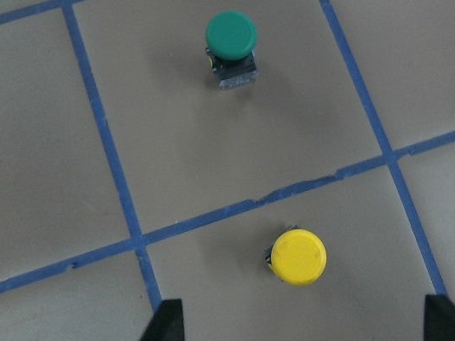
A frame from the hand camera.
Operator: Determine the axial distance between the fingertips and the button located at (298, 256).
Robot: 114 mm
